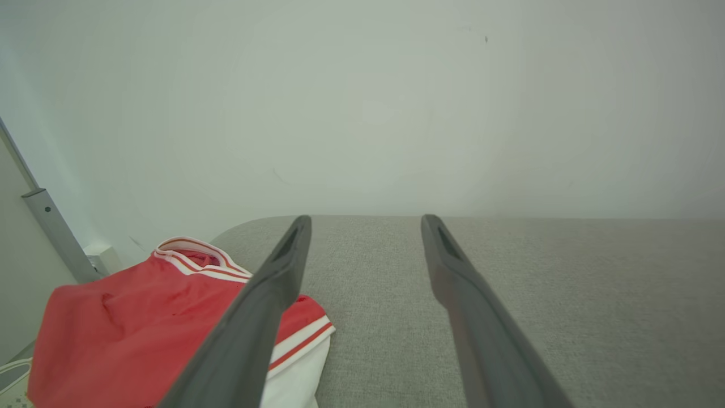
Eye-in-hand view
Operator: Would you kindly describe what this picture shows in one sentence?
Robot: Two grey gripper fingers reach over a grey surface in front of a pale wall, with a crumpled red and white garment lying at the left.
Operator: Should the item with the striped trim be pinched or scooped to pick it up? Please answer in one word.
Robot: Pinched
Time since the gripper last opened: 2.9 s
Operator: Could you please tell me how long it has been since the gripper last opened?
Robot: 2.9 seconds
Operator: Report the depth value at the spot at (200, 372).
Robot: roughly 2.1 inches
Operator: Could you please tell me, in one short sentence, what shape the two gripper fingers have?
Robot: They are long and narrow, with rounded tips.
